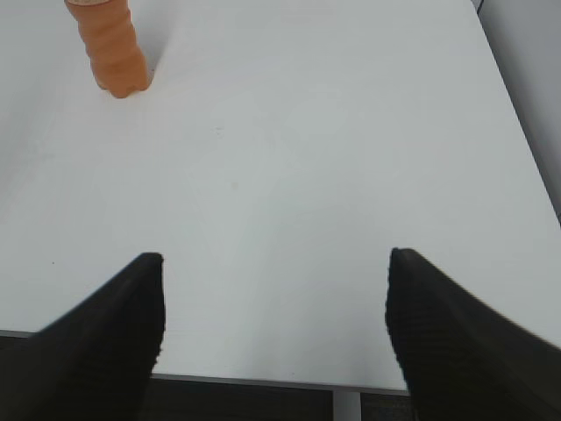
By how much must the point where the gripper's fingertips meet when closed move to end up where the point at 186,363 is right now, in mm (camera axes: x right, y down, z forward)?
(-73, 105, 213)

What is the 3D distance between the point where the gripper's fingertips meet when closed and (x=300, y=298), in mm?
254

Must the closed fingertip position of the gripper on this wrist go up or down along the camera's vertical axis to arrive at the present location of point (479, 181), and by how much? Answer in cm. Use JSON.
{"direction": "up", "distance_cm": 3.8}

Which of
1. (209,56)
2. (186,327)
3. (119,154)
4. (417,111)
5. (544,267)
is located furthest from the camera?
(209,56)

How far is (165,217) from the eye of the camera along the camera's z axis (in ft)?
1.351

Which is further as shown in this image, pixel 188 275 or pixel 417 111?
pixel 417 111

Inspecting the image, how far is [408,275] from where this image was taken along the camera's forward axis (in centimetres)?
10.3

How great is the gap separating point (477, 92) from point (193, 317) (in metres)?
0.419

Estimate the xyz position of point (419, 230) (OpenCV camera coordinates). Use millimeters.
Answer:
(130, 34, 409)

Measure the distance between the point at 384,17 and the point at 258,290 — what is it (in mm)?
448

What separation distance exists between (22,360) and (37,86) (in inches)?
21.03

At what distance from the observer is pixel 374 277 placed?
380mm

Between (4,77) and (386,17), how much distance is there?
0.504 m

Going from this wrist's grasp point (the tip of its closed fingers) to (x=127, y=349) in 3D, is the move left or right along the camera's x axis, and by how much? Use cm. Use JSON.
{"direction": "left", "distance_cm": 3.3}

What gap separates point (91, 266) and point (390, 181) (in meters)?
0.295

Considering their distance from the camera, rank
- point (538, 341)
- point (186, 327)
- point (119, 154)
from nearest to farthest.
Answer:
1. point (538, 341)
2. point (186, 327)
3. point (119, 154)

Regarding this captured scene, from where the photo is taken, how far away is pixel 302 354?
13.40 inches

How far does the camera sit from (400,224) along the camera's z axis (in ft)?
1.354

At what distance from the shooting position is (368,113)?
500 mm

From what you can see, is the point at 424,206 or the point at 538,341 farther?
the point at 424,206

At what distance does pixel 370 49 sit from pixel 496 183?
24.4cm

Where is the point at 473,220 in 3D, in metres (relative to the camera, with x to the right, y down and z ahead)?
(0.184, 0.025, 0.416)

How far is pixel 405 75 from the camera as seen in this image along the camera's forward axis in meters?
0.542

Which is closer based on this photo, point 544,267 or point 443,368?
point 443,368

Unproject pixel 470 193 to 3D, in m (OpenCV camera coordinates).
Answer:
(0.189, -0.001, 0.436)

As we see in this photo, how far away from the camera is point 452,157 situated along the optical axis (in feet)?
1.519

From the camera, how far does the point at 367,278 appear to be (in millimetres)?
379
